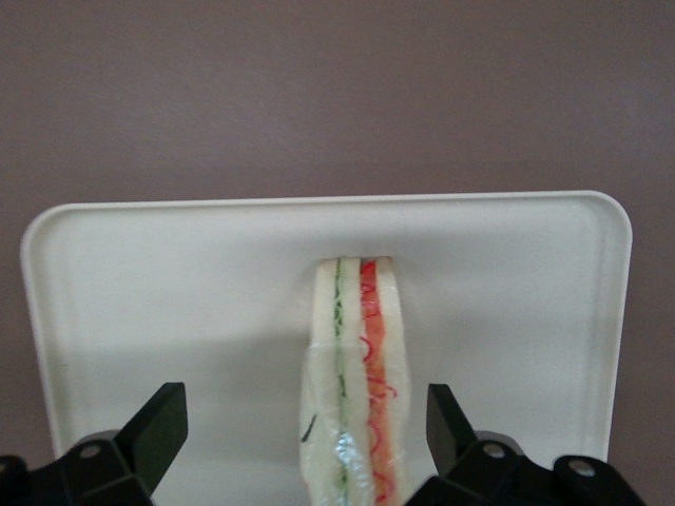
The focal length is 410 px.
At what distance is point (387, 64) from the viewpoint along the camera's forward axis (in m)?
0.25

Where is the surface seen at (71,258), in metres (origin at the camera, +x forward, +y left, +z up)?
(0.253, 0.168, 0.000)

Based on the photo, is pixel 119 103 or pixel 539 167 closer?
pixel 119 103

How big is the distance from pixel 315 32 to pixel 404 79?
2.34 inches

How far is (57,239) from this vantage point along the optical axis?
250 millimetres

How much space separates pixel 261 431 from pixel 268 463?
0.084ft

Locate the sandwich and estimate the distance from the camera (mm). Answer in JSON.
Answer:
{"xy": [354, 380], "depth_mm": 218}

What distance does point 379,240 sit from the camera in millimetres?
264

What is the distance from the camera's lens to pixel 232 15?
236 millimetres

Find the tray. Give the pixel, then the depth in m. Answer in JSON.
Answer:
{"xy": [159, 295], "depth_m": 0.262}

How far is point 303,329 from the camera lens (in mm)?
272

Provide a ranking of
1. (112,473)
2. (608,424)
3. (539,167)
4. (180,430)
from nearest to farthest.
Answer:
(112,473) → (180,430) → (539,167) → (608,424)

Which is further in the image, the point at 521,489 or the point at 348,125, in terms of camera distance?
the point at 348,125

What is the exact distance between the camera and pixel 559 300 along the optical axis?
0.916ft

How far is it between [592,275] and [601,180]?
64mm

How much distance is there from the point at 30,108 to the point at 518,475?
11.83 inches

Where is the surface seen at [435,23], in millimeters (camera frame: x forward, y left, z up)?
(243, -57, 141)

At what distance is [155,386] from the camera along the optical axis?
10.76 inches

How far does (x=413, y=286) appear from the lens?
27.1cm
